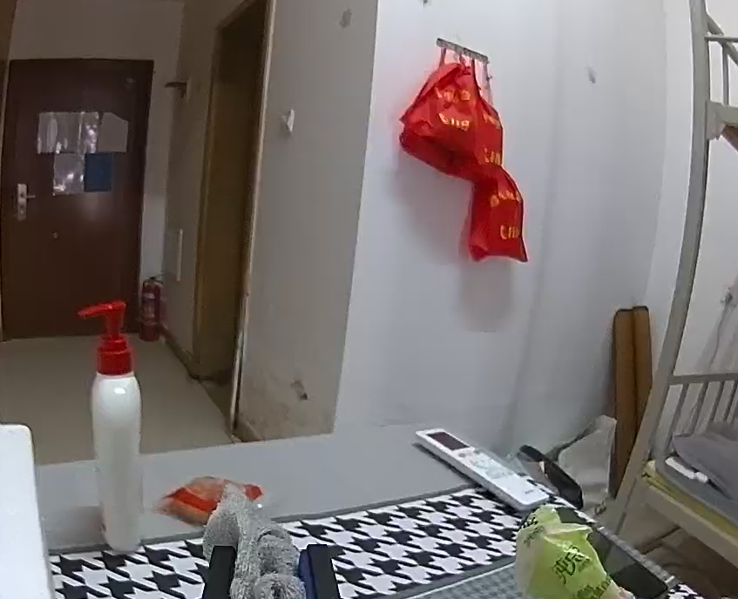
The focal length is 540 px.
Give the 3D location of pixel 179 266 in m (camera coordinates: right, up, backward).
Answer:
(-1.168, 0.232, -3.231)

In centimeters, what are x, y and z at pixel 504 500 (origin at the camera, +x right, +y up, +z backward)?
(15.7, -21.2, -55.2)

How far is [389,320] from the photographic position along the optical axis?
1591mm

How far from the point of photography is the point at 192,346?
2940 mm

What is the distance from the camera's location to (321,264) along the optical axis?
5.476 ft

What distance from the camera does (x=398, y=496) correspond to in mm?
532

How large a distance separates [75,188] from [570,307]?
3.18 m

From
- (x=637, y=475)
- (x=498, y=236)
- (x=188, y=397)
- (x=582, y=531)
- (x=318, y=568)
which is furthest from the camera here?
(x=188, y=397)

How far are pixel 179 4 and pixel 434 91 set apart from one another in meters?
2.98

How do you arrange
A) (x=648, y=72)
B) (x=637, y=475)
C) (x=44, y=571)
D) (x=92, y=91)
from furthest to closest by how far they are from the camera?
1. (x=92, y=91)
2. (x=648, y=72)
3. (x=637, y=475)
4. (x=44, y=571)

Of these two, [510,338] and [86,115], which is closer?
[510,338]

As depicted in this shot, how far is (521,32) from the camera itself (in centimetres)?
165.9

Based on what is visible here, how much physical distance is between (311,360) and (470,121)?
89.7cm

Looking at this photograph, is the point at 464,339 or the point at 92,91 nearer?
the point at 464,339

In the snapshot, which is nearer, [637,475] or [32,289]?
[637,475]

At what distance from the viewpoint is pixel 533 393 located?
6.623 feet

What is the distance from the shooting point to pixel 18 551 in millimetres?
138

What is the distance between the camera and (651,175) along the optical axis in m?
2.20

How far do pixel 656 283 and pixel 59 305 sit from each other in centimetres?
370.5

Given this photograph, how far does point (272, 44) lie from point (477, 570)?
2.10m

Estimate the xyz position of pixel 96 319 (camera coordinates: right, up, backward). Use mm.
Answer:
(-1956, -88, -3539)

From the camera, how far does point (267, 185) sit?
2.04 meters

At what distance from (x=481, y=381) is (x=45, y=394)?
2145 millimetres
